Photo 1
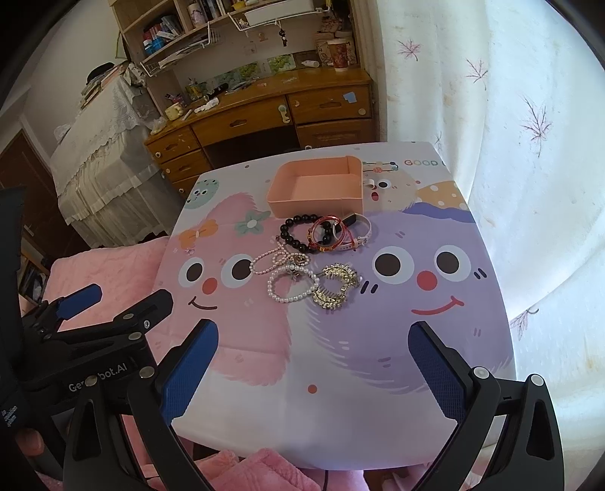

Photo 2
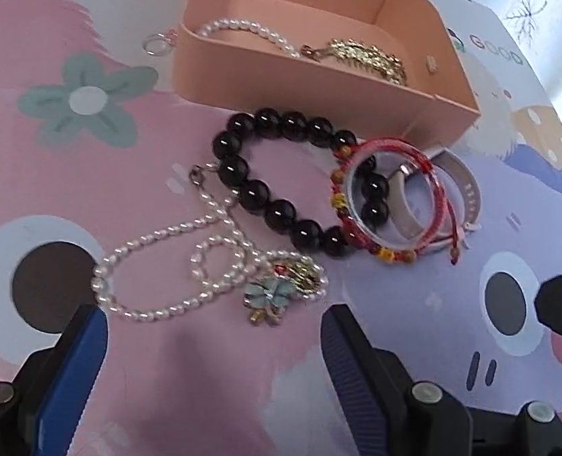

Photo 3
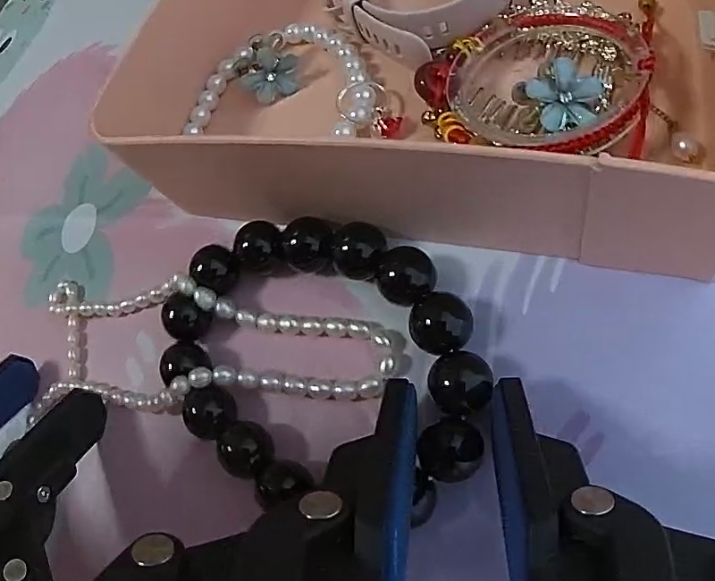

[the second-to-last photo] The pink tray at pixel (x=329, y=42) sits 0.280 m from the camera.
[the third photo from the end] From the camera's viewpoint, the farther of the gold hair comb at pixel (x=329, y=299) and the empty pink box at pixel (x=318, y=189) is the empty pink box.
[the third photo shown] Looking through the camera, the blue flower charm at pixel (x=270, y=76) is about 0.181 m away.
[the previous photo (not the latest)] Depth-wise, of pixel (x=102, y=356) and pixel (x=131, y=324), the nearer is pixel (x=102, y=356).
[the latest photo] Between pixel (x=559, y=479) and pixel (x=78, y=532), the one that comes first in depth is pixel (x=559, y=479).
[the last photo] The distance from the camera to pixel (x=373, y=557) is 0.074 m.
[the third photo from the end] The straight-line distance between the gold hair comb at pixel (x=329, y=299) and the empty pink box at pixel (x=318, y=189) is 0.246 m.
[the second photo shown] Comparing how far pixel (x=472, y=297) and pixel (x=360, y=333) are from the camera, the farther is pixel (x=472, y=297).
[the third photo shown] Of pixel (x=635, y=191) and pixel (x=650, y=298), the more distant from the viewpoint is pixel (x=650, y=298).
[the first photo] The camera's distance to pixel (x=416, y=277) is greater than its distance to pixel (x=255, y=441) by 0.085 m.
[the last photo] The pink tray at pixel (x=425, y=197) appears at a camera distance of 0.124 m.
